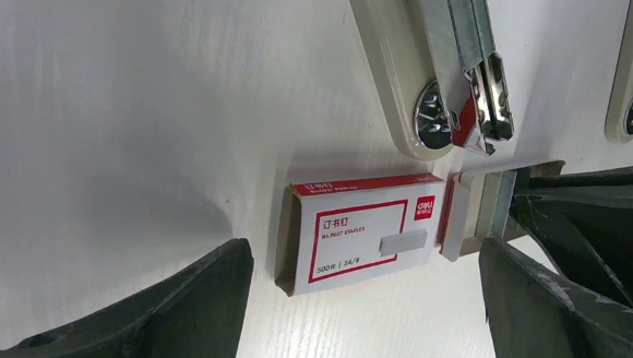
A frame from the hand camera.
**Which object, the point at 247,55 or the point at 409,168, has more distance to the camera?**
The point at 409,168

**Give me the range from the camera to the point at 84,344.**
75 millimetres

**Next: the point at 265,269 or the point at 70,299, which is closer to the camera?**
The point at 70,299

**depth check: the point at 428,156 beyond the point at 16,211?**
Yep

